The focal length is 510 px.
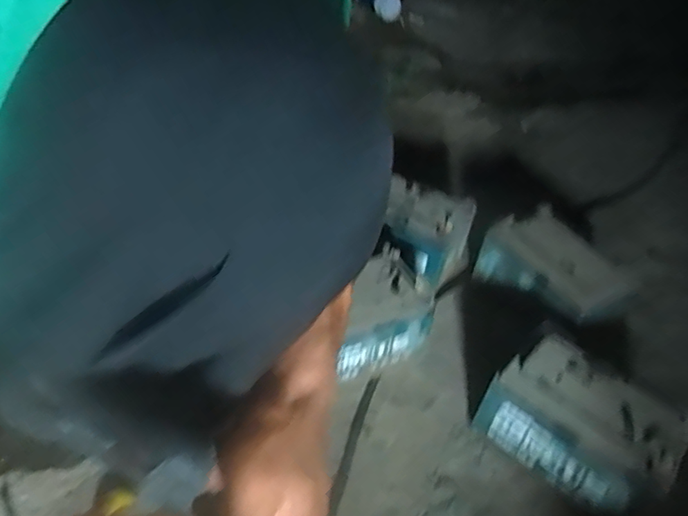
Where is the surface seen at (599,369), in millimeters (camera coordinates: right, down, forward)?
(234, 102, 477)

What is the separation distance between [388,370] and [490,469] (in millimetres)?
136

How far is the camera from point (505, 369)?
1.536 ft

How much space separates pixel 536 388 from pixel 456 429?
0.345 ft

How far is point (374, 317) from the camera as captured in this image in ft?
1.617

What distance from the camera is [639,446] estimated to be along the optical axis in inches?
16.33

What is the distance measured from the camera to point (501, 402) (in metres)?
0.471

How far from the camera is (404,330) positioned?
20.49 inches

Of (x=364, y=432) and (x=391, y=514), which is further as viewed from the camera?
(x=364, y=432)

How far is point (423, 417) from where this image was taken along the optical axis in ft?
1.731

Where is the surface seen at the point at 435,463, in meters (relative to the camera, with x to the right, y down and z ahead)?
(0.087, 0.196, 0.491)

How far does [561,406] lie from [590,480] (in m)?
0.064

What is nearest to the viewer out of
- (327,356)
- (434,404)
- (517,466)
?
(327,356)

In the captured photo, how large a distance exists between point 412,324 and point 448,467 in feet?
0.456

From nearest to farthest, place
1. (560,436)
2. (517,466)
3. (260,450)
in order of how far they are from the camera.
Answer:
(260,450)
(560,436)
(517,466)

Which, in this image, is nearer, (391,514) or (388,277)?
(391,514)

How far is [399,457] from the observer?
1.607 feet

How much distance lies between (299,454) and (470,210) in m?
0.454

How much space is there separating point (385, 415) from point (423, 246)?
207mm

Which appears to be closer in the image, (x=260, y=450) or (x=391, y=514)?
(x=260, y=450)

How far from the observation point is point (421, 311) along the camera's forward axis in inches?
20.29

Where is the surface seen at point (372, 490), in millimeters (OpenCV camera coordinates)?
(26, 209, 462)

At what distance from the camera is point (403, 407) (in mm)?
534
